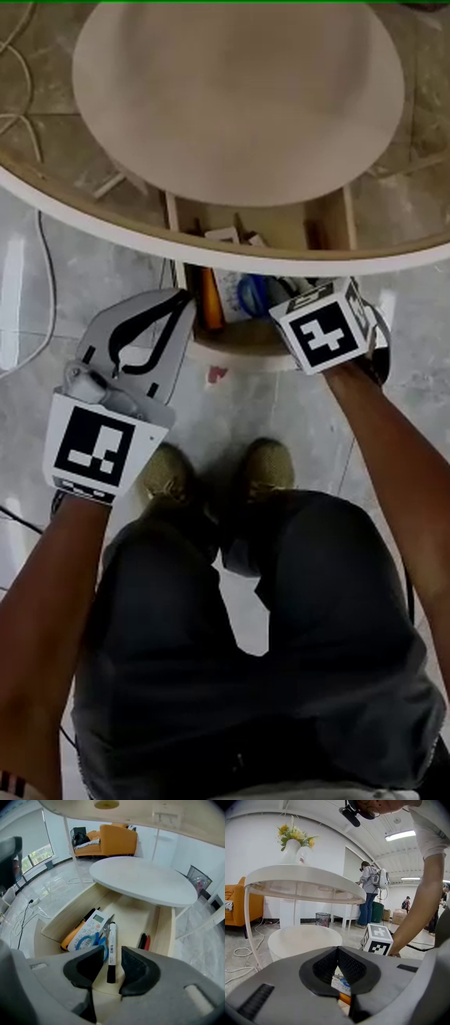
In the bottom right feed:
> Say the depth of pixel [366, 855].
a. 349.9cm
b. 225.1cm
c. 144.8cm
b
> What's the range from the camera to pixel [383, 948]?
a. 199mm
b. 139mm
b
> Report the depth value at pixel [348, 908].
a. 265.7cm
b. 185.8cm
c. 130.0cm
c
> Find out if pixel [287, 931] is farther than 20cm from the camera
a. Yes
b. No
a
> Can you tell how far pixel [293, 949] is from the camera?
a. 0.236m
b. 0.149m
a
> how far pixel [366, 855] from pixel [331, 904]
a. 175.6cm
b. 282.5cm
b
